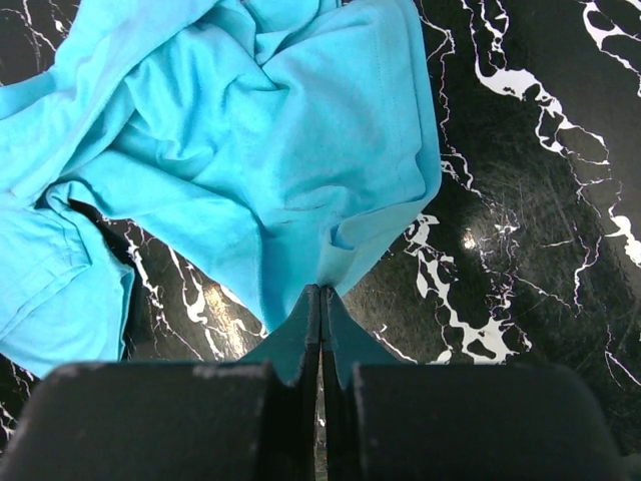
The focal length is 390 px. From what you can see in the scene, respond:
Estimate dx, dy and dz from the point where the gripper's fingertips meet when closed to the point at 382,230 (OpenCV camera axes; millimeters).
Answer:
(29, -26, 35)

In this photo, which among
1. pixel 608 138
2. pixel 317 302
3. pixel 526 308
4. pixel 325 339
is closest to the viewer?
pixel 325 339

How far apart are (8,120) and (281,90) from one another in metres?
0.213

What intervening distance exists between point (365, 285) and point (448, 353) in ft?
0.228

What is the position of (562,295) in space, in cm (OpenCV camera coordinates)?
(13.9, 2.9, 22.8)

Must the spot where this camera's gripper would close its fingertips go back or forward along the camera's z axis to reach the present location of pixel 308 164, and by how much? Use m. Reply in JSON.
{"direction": "forward", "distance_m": 0.081}

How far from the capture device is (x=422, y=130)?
22.4 cm

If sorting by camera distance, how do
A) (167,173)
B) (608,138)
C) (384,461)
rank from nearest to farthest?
1. (384,461)
2. (608,138)
3. (167,173)

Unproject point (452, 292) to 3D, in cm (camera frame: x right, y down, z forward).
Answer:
(8.0, 3.0, 24.6)

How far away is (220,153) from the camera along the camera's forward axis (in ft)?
0.877

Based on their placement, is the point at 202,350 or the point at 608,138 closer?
the point at 608,138

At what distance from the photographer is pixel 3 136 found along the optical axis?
0.939ft

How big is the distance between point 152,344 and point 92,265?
0.083 m

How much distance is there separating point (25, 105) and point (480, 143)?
32.2 cm

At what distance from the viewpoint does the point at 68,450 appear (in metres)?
0.030

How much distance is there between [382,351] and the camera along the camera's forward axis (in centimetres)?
8.7

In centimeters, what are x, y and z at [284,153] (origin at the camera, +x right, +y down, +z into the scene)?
(-2.3, -5.3, 22.8)

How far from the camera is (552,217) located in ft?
0.726

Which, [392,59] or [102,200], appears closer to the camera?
[392,59]

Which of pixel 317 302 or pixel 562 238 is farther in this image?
pixel 562 238

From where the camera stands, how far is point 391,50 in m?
0.213

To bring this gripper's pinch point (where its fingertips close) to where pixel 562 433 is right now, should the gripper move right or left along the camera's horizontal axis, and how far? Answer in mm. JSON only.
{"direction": "right", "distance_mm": 20}

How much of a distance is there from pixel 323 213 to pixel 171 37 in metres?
0.136

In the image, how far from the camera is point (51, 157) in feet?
0.902

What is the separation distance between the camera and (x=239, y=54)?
0.742 feet

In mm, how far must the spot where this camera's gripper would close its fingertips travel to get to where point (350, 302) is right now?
122

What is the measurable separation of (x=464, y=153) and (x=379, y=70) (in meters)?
0.068
